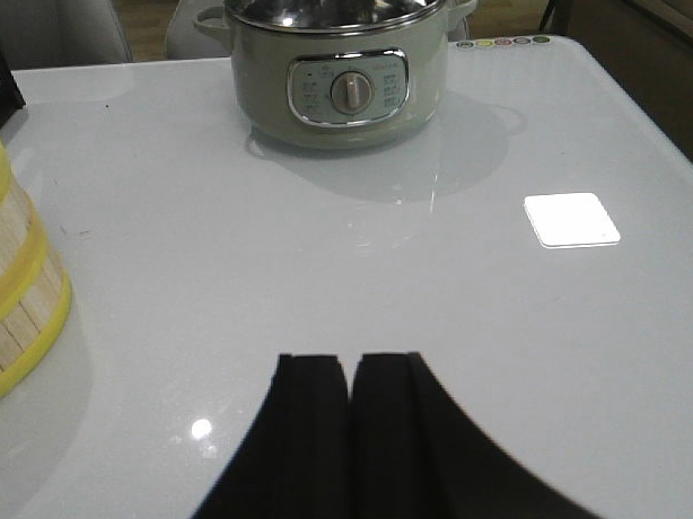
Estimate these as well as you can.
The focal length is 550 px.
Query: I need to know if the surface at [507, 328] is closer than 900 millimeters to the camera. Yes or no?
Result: yes
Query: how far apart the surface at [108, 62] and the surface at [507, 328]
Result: 760 millimeters
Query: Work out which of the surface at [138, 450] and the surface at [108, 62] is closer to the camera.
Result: the surface at [138, 450]
